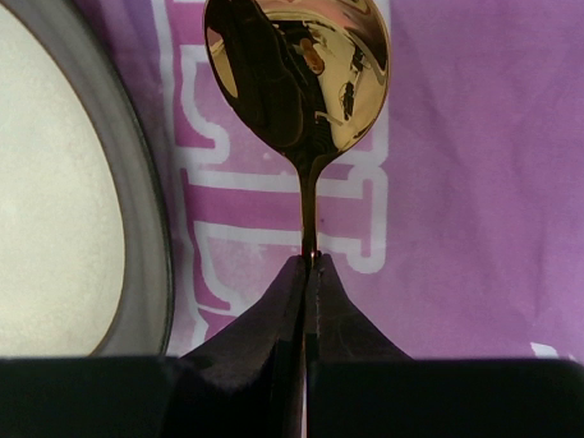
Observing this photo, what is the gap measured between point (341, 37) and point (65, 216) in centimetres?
13.6

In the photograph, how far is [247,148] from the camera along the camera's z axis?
0.545 ft

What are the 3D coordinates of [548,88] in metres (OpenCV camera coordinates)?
(0.070, -0.035, 0.130)

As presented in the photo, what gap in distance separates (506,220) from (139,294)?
4.86 inches

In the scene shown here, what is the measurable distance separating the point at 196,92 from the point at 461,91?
0.274 feet

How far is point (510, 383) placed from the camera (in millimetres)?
32

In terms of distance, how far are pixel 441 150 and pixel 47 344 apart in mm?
184

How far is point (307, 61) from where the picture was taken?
0.112 metres

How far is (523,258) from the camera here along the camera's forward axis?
0.149 metres

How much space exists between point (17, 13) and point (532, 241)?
17.1cm

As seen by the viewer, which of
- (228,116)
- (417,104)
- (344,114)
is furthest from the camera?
(228,116)

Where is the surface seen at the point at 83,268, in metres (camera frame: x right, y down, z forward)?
(-0.081, 0.019, 0.204)

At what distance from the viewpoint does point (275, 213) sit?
17.1 centimetres

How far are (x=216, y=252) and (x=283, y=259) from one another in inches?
0.97

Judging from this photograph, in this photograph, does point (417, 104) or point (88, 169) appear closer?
point (417, 104)

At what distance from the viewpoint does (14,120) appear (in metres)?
0.188

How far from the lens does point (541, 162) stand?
0.452 feet

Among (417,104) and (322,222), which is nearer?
(417,104)

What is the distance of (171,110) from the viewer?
0.170 m

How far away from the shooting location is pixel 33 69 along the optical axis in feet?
0.576

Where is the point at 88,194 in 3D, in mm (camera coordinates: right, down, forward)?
(-74, -9, 189)

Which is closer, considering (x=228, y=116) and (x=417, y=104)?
(x=417, y=104)

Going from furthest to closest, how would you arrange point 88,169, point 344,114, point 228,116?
point 88,169 → point 228,116 → point 344,114
